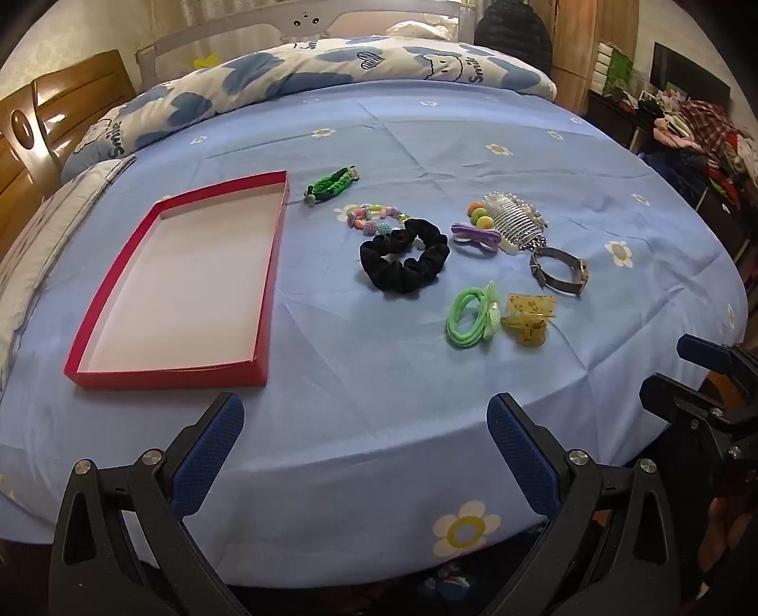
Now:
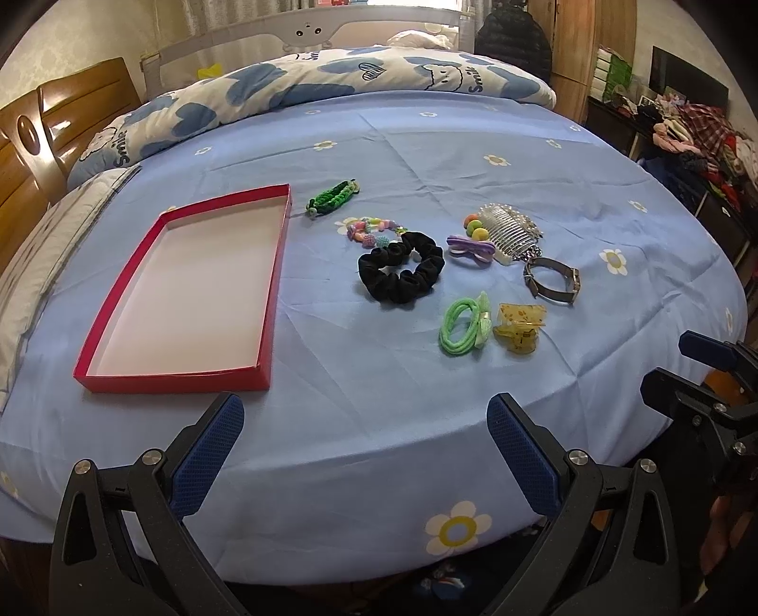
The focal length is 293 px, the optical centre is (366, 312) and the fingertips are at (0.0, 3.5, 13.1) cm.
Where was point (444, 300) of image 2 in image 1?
[450, 290]
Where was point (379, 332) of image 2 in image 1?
[383, 324]
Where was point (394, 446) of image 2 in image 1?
[401, 445]
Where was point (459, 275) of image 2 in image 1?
[464, 264]
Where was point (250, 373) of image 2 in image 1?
[246, 367]
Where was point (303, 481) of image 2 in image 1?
[304, 483]
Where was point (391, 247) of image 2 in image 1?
[394, 234]
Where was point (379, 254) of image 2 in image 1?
[382, 241]
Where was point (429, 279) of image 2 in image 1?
[434, 267]
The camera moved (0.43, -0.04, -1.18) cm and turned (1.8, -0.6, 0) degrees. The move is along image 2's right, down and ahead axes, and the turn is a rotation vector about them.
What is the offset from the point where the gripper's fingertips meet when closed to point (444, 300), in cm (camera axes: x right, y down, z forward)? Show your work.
In image 1: (450, 290)
Lens distortion: small
Corrected for the turn = (450, 290) rotated by (-1.8, 0.6, 0) degrees = (453, 299)
Parallax in x = 453 − 444 = 9 px, too small to triangulate
Depth ≈ 24.4 cm
Right of the camera ≈ 6.7 cm
Down from the camera ≈ -1.1 cm
Offset = (right, down, depth) − fingertips = (6.7, -1.1, 24.4) − (0.0, 3.5, 13.1) = (6.7, -4.6, 11.3) cm
Between the fingers? no
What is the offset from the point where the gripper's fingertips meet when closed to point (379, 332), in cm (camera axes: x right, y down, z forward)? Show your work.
In image 1: (383, 324)
Lens distortion: small
Corrected for the turn = (383, 324) rotated by (-1.8, 0.6, 0) degrees = (386, 333)
Parallax in x = 386 − 379 = 7 px, too small to triangulate
Depth ≈ 22.3 cm
Right of the camera = (x − centre x) × depth ÷ focal length = (379 − 366) × 22.3 ÷ 293 = 1.0 cm
Down from the camera = (y − centre y) × depth ÷ focal length = (332 − 312) × 22.3 ÷ 293 = 1.5 cm
Offset = (right, down, depth) − fingertips = (1.0, 1.5, 22.3) − (0.0, 3.5, 13.1) = (1.0, -2.0, 9.2) cm
Between the fingers? no
